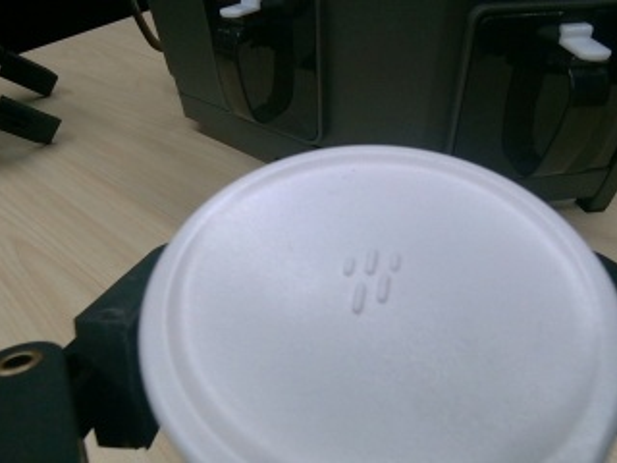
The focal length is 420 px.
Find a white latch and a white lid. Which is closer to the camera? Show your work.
White latch: pixel (577, 41), depth ≈ 15.7 cm
White lid: pixel (384, 323), depth ≈ 6.5 cm
Depths: 6.5 < 15.7
Answer: white lid
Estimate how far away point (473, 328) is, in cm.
6.4
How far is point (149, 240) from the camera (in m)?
0.241
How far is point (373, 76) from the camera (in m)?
0.188
